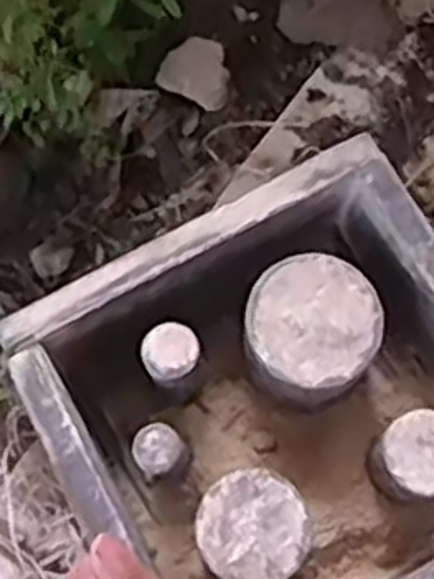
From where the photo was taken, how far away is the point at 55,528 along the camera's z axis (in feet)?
2.029

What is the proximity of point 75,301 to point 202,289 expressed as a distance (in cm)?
10.9

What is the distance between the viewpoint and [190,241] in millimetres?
554

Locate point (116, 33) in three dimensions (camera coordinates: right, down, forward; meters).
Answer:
(-0.066, -0.169, 0.629)

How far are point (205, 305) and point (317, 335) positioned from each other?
4.10 inches

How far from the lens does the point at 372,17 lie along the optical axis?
0.690m

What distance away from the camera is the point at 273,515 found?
51.7 centimetres

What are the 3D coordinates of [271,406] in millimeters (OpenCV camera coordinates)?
(34, 71, 614)

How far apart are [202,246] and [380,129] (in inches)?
8.40

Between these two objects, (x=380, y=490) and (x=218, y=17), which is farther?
(x=218, y=17)

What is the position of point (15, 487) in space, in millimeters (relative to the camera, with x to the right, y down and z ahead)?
(-125, 121, 618)

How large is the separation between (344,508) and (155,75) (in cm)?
32.9

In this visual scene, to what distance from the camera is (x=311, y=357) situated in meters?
0.539

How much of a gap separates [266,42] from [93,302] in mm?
276

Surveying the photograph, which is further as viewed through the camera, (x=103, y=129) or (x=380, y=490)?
(x=103, y=129)

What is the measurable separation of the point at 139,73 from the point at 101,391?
0.236 metres

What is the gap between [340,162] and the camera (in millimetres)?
562

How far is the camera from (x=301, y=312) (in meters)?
0.545

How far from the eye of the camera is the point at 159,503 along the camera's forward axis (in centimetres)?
60.3

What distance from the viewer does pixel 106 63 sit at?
2.078 feet
